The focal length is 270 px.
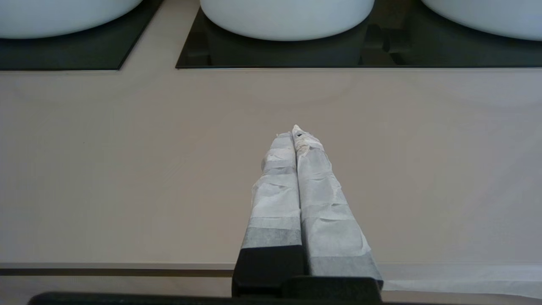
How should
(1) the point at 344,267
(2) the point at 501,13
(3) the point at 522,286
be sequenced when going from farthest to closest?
(2) the point at 501,13 → (3) the point at 522,286 → (1) the point at 344,267

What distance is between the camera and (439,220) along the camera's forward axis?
0.788 feet

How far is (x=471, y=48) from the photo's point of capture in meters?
0.395

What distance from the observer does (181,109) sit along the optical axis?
0.340 meters

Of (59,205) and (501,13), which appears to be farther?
(501,13)

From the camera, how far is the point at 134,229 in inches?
9.65

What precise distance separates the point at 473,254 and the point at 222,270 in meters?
0.206

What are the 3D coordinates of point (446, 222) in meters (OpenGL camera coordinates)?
(0.154, -0.061, -0.239)

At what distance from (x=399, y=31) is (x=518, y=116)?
209 mm

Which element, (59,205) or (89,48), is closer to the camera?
(59,205)

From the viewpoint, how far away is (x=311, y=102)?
338mm

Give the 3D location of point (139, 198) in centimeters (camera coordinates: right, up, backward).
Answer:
(-12.9, -4.4, -26.4)

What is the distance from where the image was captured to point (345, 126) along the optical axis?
1.027ft

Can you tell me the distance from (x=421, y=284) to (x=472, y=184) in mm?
122

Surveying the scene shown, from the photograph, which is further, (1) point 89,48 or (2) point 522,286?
(1) point 89,48

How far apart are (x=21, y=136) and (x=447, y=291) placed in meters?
0.463

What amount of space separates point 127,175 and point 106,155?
0.140 ft

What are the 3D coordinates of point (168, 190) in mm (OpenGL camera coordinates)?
(-102, -37, -268)

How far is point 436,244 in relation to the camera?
22.7cm

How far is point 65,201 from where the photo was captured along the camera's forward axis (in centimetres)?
26.5

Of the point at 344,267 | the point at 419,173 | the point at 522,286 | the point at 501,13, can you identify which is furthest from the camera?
the point at 501,13

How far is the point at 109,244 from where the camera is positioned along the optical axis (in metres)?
0.237

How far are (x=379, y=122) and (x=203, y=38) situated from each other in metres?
0.304
